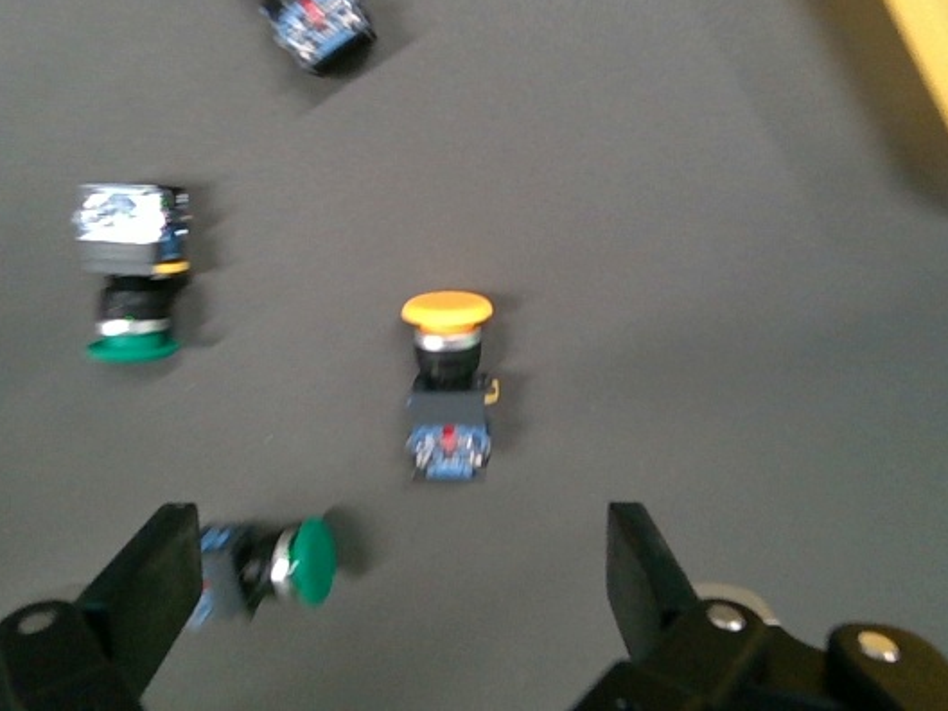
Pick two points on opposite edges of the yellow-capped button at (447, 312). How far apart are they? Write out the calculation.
Physical span ~ 4.0 cm
Edge pixels: (401, 312), (492, 312)
Apparent span = 492 - 401 = 91 px
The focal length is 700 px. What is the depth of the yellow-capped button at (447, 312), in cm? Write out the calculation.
Distance = focal length * physical span / apparent span = 700 * 4.0 / 91 = 30.8 cm
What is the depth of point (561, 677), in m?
0.352
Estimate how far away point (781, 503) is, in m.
0.331
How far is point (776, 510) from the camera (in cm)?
33.2
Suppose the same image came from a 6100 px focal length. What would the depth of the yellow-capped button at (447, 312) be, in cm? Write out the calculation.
Distance = focal length * physical span / apparent span = 6100 * 4.0 / 91 = 268.1 cm
